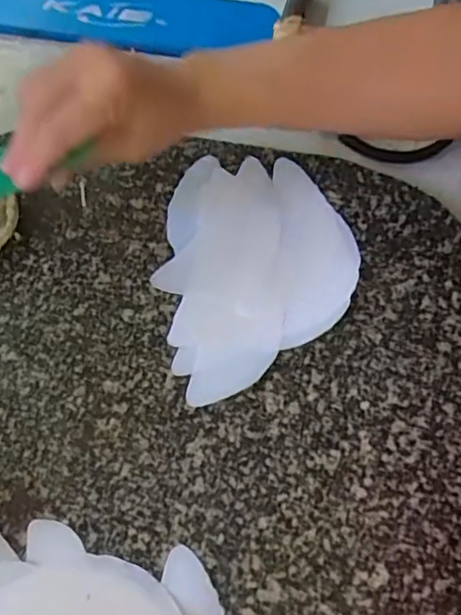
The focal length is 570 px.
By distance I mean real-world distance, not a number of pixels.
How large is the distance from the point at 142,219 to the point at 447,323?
0.217m

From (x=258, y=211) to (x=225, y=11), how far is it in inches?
7.93

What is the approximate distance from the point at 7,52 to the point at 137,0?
122 mm

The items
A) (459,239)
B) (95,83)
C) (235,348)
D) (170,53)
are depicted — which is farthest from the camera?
(170,53)

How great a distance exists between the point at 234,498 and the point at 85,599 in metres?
0.102

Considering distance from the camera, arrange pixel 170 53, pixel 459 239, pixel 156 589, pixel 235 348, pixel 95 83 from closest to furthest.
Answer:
pixel 95 83
pixel 156 589
pixel 235 348
pixel 459 239
pixel 170 53

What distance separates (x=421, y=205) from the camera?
424 mm

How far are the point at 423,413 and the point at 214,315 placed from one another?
0.470 ft

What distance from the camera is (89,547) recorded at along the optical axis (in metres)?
0.329

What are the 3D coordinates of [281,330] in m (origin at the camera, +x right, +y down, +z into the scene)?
(0.033, 0.015, 0.381)

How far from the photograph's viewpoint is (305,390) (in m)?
0.373

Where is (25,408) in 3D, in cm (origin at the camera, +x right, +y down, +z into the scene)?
(-13.2, 6.5, 35.4)

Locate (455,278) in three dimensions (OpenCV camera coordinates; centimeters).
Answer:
(15.0, -2.0, 40.6)

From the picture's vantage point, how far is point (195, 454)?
1.162 ft

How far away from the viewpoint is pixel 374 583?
0.337 m

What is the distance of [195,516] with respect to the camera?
34.1cm

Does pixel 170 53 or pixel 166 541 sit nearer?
pixel 166 541

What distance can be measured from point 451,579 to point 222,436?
0.149 meters

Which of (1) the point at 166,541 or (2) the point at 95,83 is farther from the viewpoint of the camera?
(1) the point at 166,541

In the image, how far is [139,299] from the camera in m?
0.386

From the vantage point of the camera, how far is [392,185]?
426mm

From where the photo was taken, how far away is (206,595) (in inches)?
12.85

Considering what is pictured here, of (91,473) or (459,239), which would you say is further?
(459,239)
